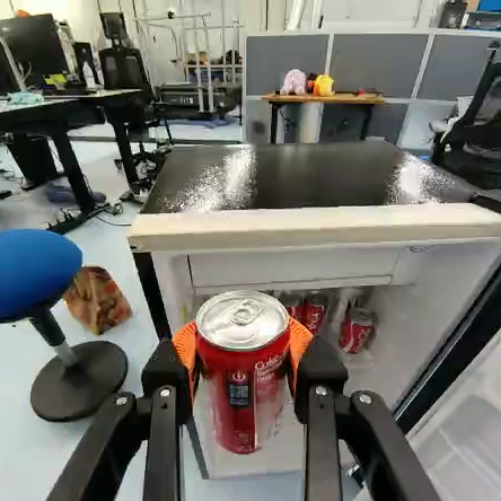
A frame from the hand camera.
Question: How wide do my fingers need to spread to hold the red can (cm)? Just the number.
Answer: 4.7

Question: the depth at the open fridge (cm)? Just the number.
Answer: 39.8

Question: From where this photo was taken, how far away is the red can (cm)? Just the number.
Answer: 16.3

